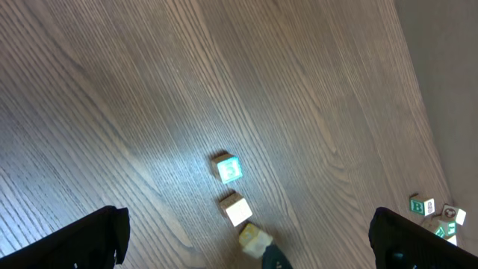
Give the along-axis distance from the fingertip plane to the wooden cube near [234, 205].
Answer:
About 181 millimetres.
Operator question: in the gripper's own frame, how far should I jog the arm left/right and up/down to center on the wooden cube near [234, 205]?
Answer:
Left 6 millimetres; down 157 millimetres.
